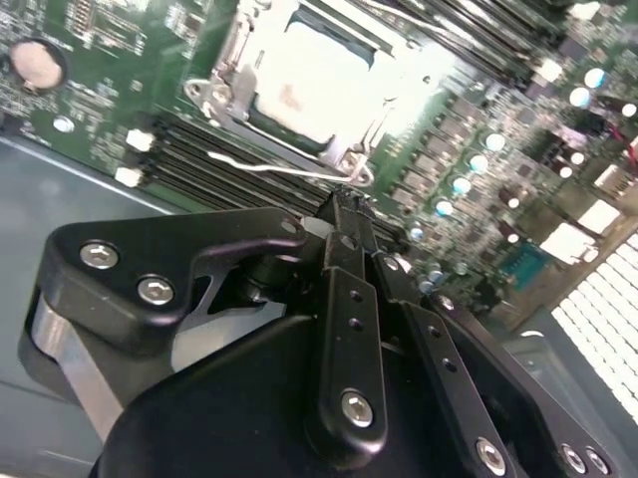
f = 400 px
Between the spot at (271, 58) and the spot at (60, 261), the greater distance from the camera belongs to the spot at (271, 58).
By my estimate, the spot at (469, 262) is 9in from the camera.
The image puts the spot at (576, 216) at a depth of 8in.
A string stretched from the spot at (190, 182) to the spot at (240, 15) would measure 3in.
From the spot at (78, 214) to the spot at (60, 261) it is 6in.
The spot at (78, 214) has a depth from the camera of 8in.
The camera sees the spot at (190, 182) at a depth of 8in.
